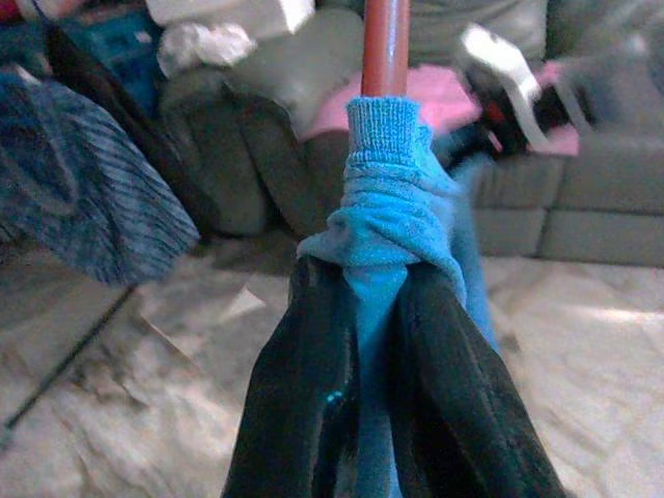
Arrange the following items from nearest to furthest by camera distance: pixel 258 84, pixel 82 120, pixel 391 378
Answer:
pixel 391 378 → pixel 82 120 → pixel 258 84

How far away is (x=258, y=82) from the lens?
37.33 inches

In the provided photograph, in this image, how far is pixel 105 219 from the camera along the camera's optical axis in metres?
0.79

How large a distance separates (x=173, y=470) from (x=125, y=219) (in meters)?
0.53

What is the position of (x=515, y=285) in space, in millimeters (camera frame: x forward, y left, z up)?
(1088, -464, -98)

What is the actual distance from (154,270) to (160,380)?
35.5 cm

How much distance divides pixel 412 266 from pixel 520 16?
1.35 metres

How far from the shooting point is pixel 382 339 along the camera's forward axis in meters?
0.07

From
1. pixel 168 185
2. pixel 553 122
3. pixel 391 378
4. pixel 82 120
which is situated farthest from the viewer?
pixel 168 185

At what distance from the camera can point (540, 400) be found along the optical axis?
875 millimetres

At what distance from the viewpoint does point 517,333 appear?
0.99 meters

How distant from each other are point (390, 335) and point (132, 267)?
0.87 meters

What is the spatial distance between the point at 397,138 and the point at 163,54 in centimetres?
117.6

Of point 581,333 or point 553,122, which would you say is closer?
point 553,122

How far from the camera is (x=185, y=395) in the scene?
1005mm

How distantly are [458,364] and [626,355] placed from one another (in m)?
1.07

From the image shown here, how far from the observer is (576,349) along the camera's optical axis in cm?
93.8

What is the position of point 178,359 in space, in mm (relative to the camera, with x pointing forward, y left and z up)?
(1091, 409, -291)

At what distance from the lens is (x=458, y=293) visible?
0.262ft

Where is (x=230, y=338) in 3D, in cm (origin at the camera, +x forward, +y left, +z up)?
(111.1, 27.8, -24.0)

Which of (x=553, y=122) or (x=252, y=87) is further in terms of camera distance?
(x=252, y=87)

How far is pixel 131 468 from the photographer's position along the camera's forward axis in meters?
0.90

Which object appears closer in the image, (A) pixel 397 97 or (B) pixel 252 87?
(A) pixel 397 97
